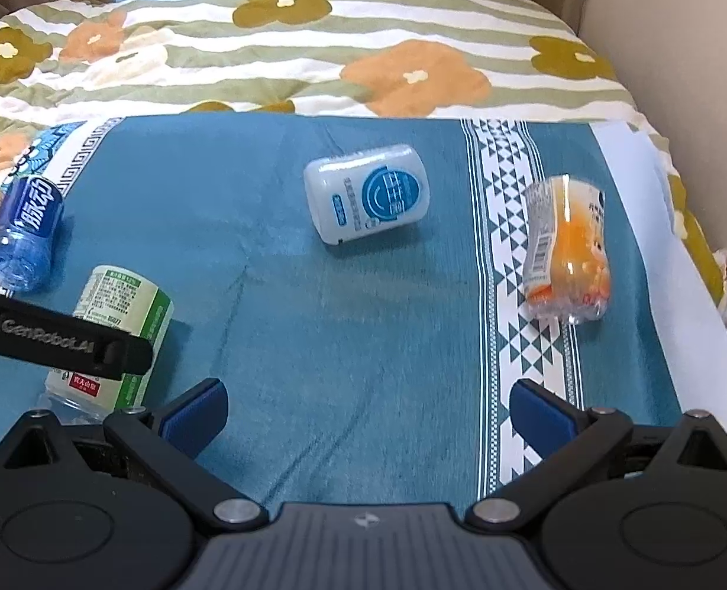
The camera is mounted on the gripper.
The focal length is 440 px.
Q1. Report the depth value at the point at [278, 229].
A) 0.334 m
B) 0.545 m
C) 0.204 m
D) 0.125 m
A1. A

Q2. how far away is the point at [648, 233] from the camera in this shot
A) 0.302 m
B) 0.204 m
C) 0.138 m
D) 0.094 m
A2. A

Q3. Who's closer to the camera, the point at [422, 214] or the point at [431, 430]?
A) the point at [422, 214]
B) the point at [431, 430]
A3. B

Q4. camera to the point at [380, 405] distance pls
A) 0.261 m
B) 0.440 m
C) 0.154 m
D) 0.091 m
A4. A

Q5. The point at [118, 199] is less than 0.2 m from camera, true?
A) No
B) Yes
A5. A

